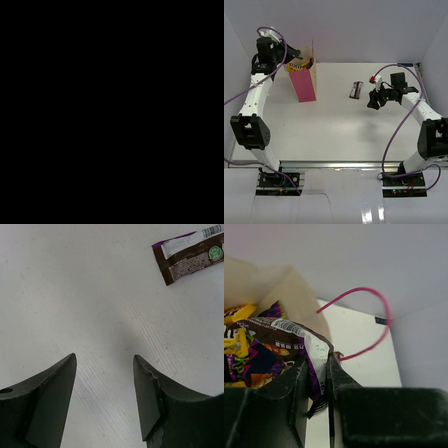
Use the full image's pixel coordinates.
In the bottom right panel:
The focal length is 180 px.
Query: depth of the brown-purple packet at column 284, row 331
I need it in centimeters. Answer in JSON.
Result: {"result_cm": 14.9}
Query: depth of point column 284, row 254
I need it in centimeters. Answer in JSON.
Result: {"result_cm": 42.1}
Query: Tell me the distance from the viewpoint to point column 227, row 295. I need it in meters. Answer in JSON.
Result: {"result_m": 0.270}
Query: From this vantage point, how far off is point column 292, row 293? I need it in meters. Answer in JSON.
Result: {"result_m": 0.276}
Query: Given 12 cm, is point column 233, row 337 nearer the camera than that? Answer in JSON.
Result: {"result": false}
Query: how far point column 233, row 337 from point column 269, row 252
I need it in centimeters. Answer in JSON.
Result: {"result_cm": 23.0}
